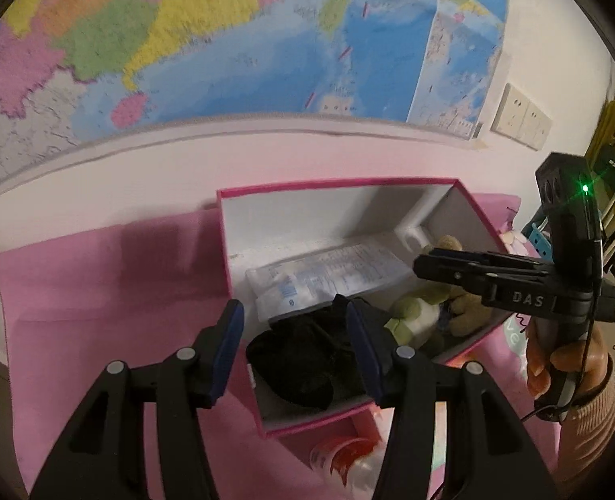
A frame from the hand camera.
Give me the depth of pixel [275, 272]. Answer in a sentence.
The depth of pixel [275, 272] is 0.229 metres.
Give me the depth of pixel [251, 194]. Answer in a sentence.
The depth of pixel [251, 194] is 0.194 metres.
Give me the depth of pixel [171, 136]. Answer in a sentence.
The depth of pixel [171, 136] is 0.174 metres.
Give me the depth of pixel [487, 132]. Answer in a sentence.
The depth of pixel [487, 132] is 0.266 metres.
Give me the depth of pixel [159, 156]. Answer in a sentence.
The depth of pixel [159, 156] is 0.184 metres.
